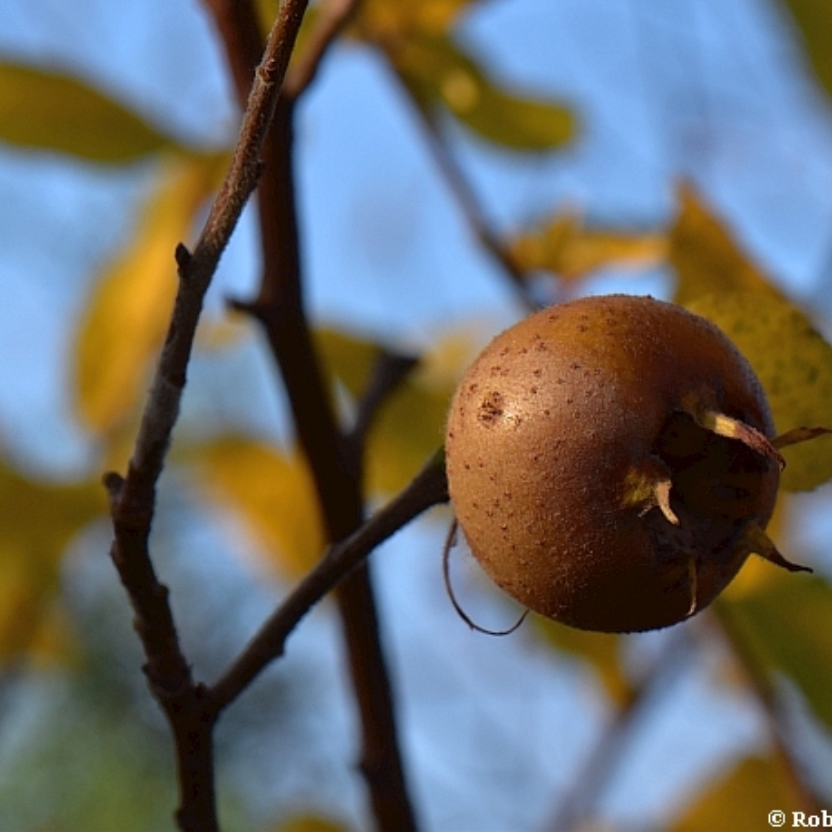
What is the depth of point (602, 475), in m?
0.313
